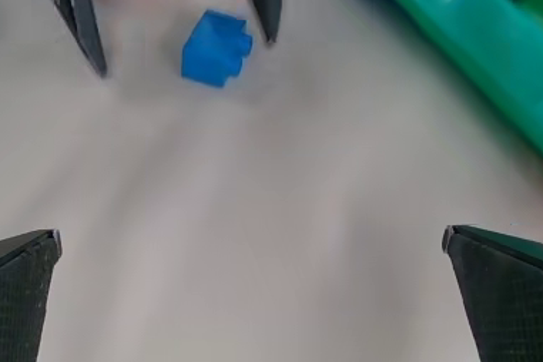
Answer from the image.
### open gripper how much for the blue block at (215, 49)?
Approx. 23mm.

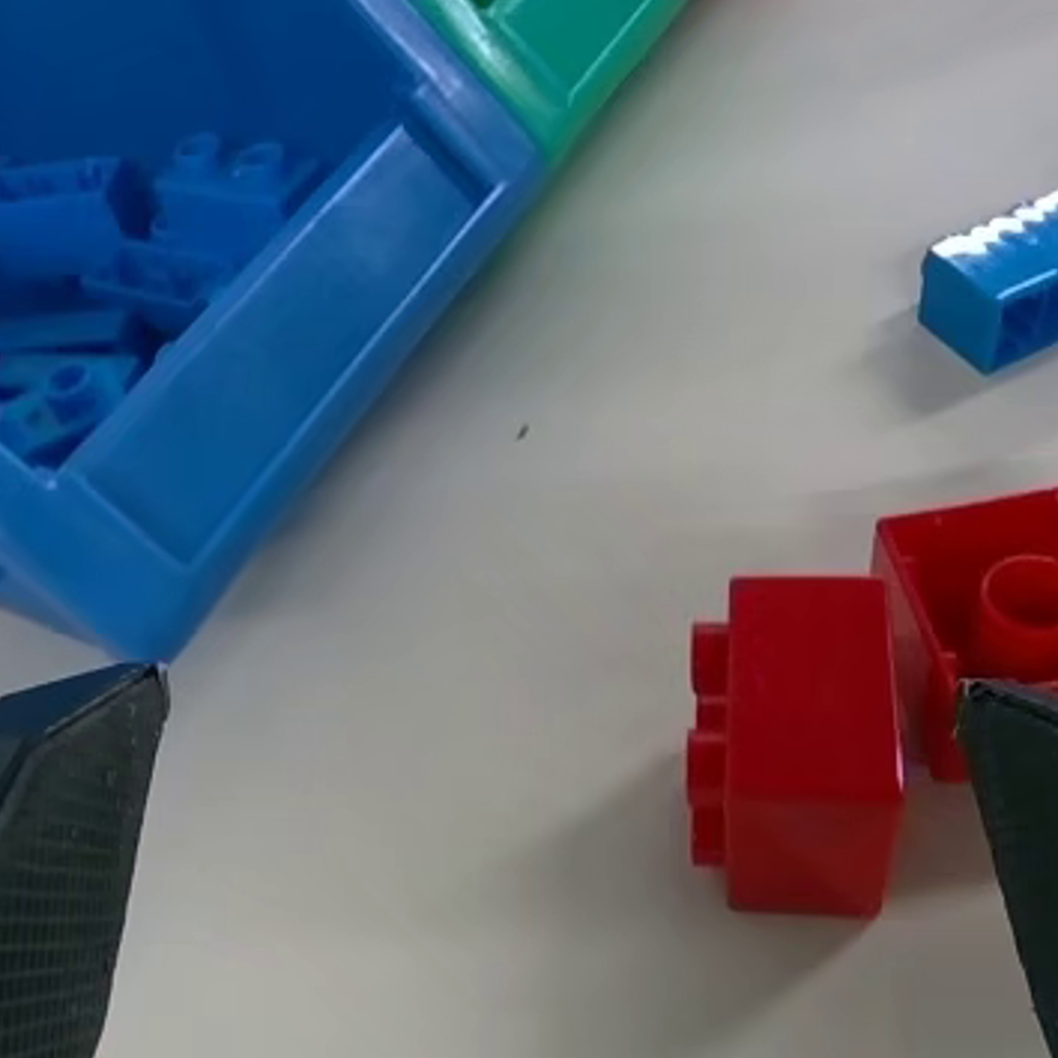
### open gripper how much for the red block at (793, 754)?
Approx. 25mm.

